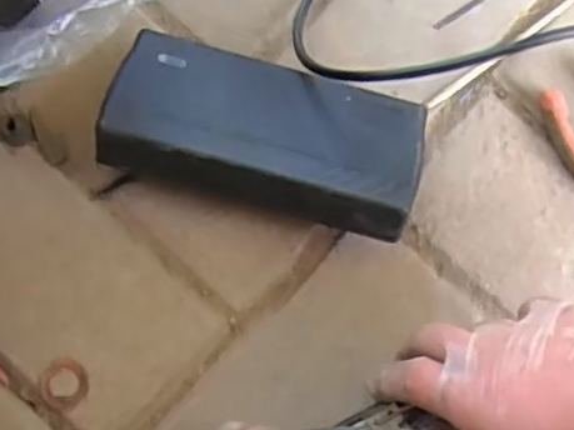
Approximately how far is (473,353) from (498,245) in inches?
4.02

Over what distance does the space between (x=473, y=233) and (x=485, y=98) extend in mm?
77

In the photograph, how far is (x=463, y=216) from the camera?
0.437 metres

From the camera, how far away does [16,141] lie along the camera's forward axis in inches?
17.26

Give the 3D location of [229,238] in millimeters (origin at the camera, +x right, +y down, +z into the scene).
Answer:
(-32, 13, 435)

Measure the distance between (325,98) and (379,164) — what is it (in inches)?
1.89

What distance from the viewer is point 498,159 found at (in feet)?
1.446

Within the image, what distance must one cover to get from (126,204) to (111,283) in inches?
1.73

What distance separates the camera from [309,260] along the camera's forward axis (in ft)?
1.415

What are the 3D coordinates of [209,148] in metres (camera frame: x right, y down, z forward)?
(-0.038, -0.033, 0.388)

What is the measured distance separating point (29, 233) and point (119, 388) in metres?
0.097

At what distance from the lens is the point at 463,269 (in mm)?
432

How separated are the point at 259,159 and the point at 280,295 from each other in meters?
0.082

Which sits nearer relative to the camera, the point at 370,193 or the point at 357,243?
the point at 370,193

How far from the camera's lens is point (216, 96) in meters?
0.404

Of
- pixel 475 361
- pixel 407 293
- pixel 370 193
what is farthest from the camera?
pixel 407 293

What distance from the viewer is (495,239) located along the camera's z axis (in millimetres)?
435

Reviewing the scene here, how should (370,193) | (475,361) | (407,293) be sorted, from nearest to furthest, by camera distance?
(475,361) → (370,193) → (407,293)

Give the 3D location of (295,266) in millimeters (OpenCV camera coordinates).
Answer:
(5, 28, 432)

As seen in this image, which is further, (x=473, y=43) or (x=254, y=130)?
(x=473, y=43)

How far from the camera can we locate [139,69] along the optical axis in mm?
404

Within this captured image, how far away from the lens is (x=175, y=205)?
43.9 cm
